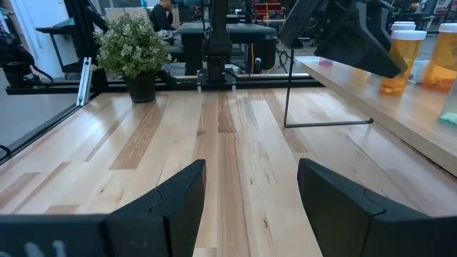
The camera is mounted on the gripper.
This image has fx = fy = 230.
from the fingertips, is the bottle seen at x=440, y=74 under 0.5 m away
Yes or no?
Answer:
yes
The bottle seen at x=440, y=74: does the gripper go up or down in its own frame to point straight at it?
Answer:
up
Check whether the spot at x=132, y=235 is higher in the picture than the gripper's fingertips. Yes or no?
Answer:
no
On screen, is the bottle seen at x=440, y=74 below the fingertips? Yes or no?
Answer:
no
